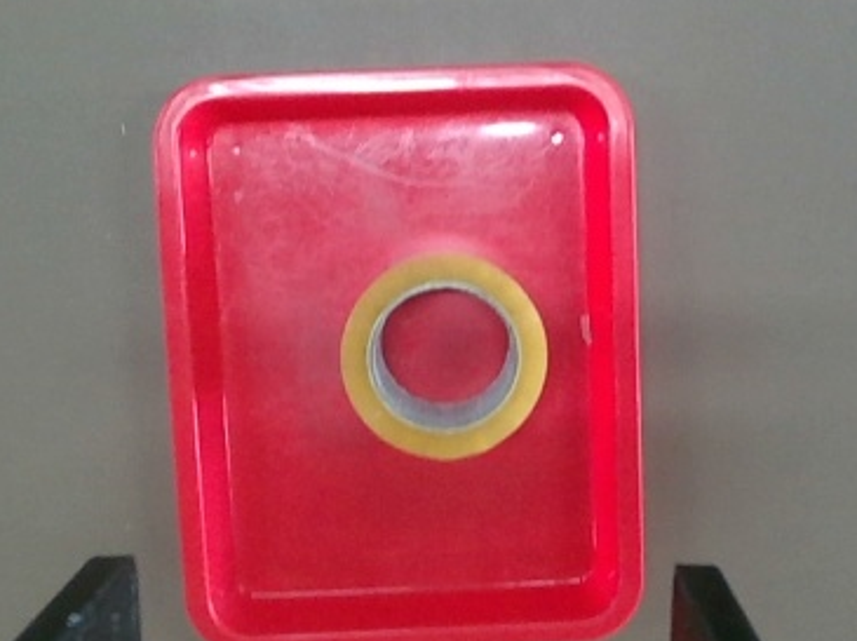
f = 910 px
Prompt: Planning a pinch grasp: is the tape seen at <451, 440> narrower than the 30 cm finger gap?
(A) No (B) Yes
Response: B

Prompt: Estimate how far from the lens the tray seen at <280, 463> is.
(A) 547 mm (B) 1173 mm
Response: A

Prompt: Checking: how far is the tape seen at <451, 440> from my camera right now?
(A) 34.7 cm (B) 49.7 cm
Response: B

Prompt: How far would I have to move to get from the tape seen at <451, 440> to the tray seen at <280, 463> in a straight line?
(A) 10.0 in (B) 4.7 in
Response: B

